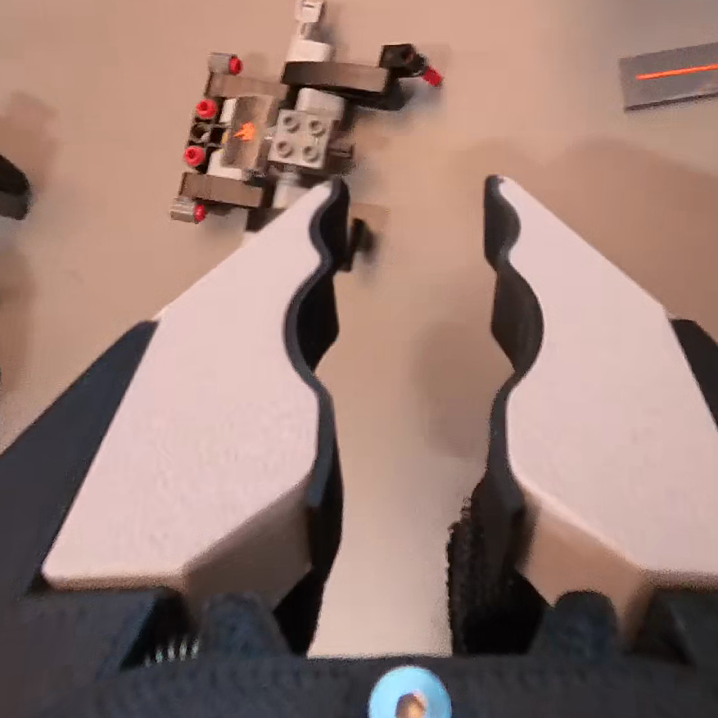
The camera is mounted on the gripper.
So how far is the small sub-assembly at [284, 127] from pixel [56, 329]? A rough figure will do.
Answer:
111 mm
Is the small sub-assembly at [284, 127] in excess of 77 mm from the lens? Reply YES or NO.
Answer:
YES
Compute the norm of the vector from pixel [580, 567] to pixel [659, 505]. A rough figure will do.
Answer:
11 mm
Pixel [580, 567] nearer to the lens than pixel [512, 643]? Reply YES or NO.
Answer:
YES
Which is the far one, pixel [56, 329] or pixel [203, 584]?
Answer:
pixel [56, 329]
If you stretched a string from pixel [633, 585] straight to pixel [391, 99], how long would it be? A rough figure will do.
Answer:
167 mm
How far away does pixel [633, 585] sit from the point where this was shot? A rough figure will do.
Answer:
64 mm
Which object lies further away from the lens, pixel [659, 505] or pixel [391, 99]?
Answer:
pixel [391, 99]
